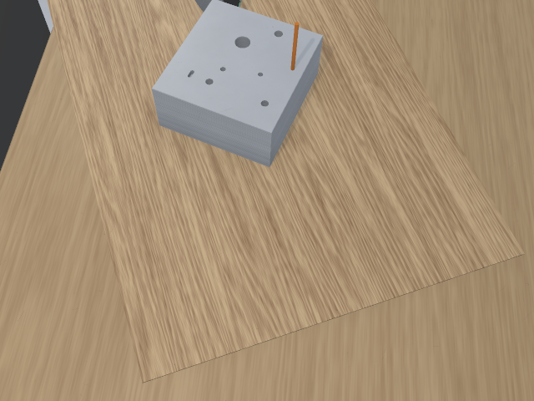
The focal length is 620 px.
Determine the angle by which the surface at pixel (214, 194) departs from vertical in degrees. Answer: 90 degrees.
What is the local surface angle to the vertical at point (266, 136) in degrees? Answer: 0 degrees.
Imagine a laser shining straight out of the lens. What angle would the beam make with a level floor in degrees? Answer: 60 degrees.
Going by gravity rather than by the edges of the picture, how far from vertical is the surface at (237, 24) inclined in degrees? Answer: 90 degrees.
